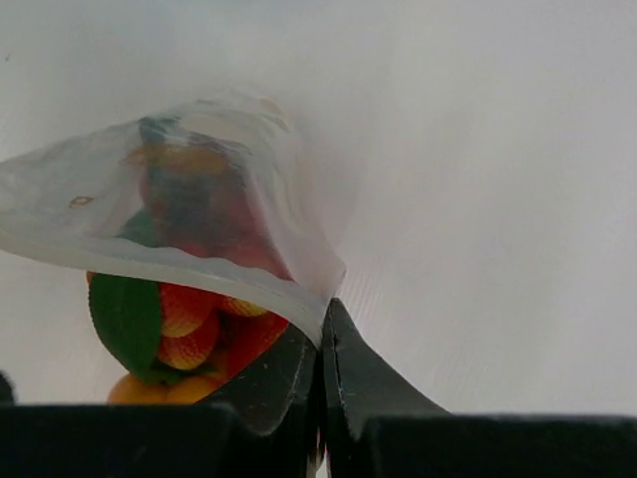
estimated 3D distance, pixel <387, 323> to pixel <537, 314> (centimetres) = 13.4
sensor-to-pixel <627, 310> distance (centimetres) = 44.4
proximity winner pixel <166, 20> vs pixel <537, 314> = pixel <166, 20>
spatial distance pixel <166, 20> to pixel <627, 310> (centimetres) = 44.6
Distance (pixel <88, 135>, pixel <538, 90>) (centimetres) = 35.1
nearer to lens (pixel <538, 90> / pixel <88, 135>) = pixel <88, 135>
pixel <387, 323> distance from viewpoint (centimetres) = 39.7
